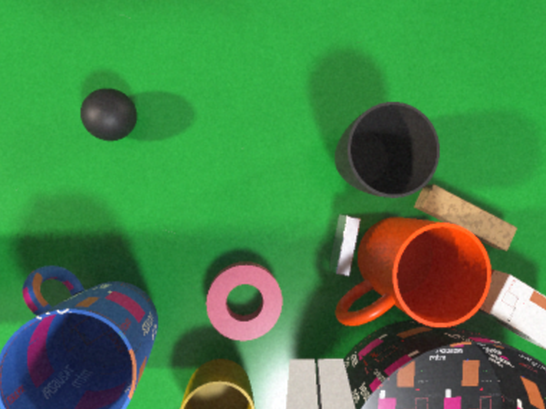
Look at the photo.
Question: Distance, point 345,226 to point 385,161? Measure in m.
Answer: 0.076

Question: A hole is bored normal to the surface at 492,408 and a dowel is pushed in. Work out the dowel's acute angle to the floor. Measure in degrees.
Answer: 90

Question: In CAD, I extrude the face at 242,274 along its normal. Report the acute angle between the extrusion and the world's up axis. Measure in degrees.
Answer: 1

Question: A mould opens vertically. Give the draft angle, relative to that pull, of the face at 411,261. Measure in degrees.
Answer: 90

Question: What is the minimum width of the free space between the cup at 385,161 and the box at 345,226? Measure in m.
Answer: 0.024

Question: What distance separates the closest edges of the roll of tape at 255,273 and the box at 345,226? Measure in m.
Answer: 0.049

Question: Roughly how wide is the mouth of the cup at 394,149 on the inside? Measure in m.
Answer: 0.066

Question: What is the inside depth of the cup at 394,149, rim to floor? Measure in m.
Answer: 0.081

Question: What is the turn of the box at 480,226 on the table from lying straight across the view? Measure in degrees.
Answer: 26

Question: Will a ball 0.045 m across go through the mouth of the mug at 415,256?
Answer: yes

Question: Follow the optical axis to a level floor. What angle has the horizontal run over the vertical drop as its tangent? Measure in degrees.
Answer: 5

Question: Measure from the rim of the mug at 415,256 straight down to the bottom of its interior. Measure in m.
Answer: 0.089

